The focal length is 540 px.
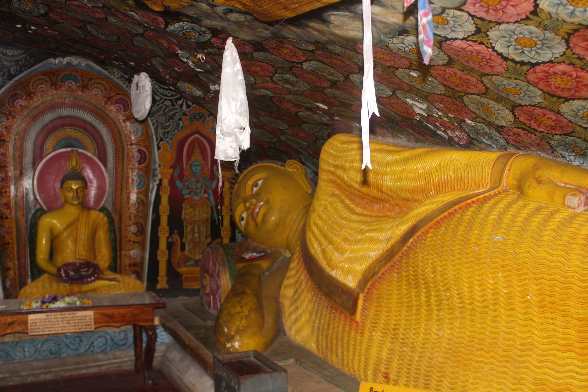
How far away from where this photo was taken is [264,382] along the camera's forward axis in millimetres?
2420

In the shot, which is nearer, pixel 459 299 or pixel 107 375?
pixel 459 299

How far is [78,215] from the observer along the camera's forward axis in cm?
470

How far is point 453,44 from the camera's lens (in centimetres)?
204

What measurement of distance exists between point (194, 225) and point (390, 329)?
121 inches

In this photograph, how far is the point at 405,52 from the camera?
230cm

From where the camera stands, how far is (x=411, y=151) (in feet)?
8.48

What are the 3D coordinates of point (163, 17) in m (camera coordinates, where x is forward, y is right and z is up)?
(2.97, -0.72, 0.98)

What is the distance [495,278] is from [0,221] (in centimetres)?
404

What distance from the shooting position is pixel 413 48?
2.24 meters

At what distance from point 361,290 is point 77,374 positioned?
113 inches

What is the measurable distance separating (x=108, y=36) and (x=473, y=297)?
3079 mm

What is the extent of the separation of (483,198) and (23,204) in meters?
3.92

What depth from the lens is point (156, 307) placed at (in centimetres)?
390

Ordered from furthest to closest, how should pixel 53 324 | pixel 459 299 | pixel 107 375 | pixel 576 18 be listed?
pixel 107 375, pixel 53 324, pixel 459 299, pixel 576 18

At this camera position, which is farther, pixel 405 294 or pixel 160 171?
pixel 160 171

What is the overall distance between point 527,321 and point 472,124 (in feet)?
3.67

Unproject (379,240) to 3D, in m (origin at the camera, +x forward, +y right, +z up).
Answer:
(2.59, 0.41, -0.21)

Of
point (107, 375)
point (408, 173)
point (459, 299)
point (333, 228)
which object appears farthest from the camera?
point (107, 375)

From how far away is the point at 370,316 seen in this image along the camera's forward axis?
2547 mm

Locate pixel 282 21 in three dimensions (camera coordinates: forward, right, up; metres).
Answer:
(2.49, -0.05, 0.81)

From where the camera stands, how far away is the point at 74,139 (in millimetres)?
4789

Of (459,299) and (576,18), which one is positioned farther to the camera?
(459,299)
